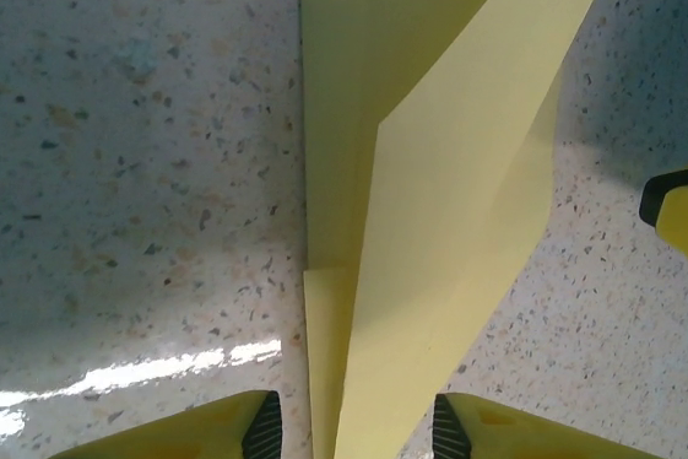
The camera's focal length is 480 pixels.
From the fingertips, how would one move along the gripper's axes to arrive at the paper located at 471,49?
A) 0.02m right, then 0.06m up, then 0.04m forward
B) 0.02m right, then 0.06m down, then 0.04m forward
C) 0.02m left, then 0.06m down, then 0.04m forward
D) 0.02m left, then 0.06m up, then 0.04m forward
A)
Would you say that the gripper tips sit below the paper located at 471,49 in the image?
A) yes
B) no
A)
